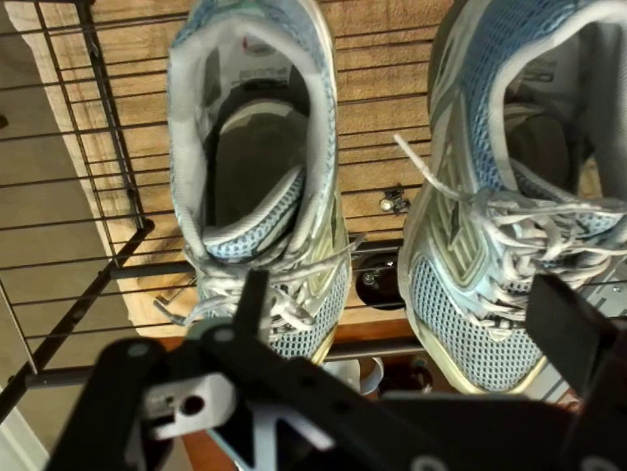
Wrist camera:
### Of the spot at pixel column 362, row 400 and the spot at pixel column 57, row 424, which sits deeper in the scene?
the spot at pixel column 57, row 424

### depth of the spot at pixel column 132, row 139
60.1 cm

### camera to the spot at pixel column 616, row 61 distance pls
21.1 cm

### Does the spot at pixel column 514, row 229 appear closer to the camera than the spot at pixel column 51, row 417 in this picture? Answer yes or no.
yes

